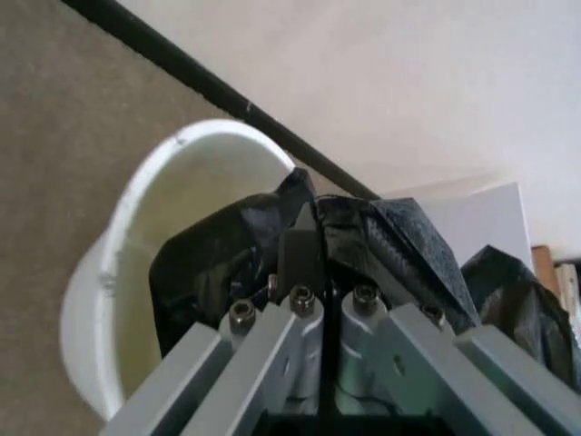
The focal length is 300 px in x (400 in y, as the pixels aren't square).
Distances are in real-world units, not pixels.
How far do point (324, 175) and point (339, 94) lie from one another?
10.85 inches

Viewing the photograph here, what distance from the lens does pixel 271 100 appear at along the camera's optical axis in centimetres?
62.1

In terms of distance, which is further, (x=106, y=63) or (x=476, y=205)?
(x=476, y=205)

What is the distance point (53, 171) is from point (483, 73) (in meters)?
0.716

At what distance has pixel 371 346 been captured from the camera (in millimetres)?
86

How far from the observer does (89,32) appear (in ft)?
1.474

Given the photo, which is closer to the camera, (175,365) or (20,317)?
(175,365)

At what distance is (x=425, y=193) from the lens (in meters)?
0.980

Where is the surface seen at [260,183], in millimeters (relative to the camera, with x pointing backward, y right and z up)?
(-351, -33, 36)

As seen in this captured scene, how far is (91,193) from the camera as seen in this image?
1.407ft

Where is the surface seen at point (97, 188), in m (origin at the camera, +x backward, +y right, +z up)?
(-0.436, -0.285, 0.039)

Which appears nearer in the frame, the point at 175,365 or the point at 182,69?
the point at 175,365

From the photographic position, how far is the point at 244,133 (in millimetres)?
287

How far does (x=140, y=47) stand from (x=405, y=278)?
1.769 feet

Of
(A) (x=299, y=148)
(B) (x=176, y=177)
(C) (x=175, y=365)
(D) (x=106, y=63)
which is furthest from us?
(A) (x=299, y=148)

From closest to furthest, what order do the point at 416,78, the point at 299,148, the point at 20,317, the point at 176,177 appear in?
the point at 176,177 → the point at 20,317 → the point at 416,78 → the point at 299,148

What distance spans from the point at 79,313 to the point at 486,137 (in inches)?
33.13

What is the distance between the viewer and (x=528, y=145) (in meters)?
0.729

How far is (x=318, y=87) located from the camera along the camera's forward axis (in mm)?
588

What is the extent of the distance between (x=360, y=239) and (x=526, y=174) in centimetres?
98.7

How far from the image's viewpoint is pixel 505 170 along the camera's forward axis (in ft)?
2.716

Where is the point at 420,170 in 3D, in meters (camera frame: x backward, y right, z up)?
(-0.852, 0.385, 0.115)

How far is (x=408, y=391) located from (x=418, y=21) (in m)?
0.500
